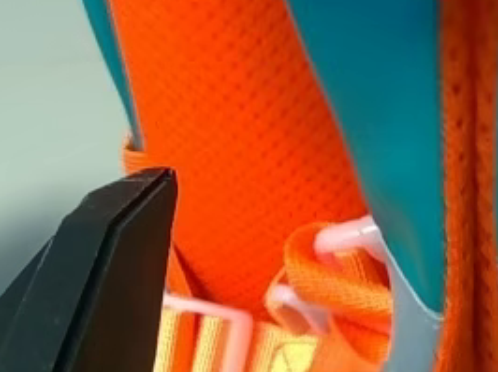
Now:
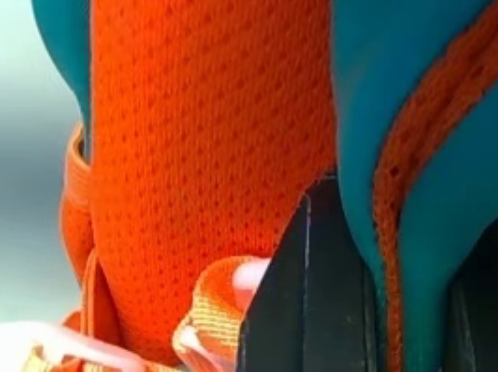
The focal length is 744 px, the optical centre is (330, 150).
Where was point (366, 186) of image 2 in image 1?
moved
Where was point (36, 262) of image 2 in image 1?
out of view
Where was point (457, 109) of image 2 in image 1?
moved
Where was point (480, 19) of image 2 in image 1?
moved
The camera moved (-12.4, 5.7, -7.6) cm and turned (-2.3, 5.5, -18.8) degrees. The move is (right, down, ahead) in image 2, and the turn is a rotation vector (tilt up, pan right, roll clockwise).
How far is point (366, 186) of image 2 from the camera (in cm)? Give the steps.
Same point in image 1: it moved, so can't triangulate
Depth ≈ 9.0 cm
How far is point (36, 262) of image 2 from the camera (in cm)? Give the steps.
Same point in image 1: out of view, so can't triangulate
Depth ≈ 26.4 cm
